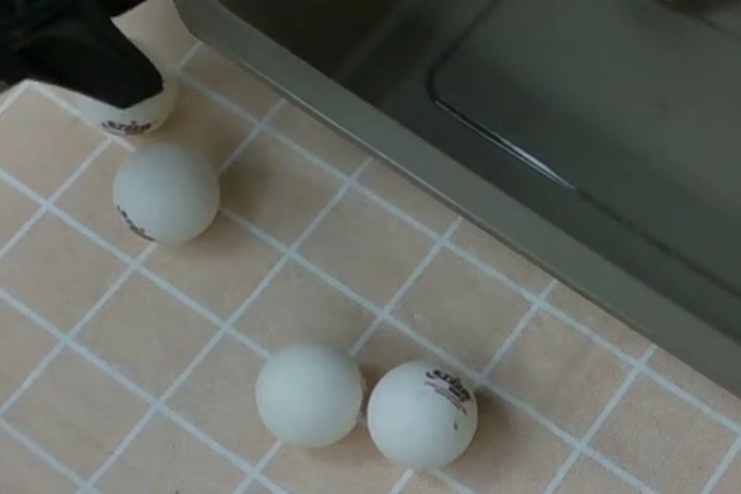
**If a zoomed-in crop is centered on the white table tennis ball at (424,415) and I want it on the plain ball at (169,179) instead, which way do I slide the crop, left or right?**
Left.

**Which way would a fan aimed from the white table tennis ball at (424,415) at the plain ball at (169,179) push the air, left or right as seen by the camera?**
Left.

